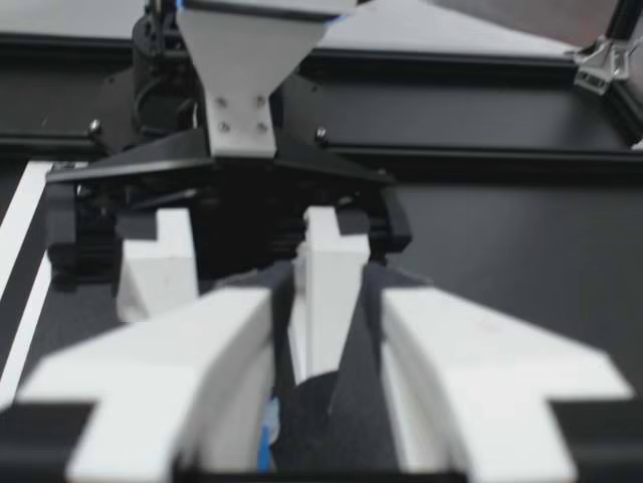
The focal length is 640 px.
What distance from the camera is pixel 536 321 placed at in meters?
0.445

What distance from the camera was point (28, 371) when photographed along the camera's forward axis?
380mm

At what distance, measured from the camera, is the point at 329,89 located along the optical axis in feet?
2.074

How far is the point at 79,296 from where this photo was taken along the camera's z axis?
0.423 m

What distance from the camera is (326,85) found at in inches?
25.10
